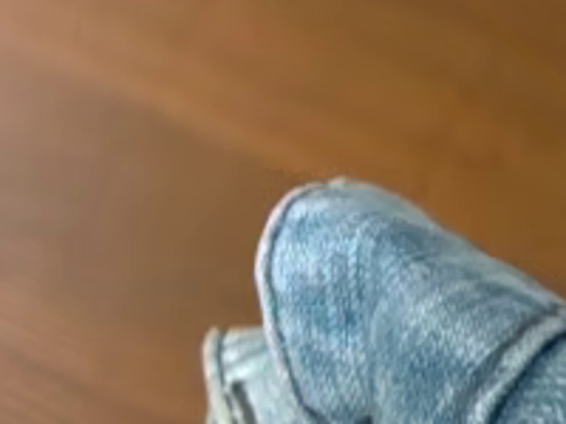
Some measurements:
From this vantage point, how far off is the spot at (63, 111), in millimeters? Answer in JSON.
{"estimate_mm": 529}

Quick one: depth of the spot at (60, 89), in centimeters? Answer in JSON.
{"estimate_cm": 53.3}

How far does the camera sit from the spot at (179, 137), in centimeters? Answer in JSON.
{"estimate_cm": 53.5}

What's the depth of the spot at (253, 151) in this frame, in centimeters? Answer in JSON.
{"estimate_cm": 54.0}

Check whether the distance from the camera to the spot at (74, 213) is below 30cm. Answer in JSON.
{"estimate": false}

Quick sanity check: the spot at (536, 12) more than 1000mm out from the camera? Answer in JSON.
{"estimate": false}

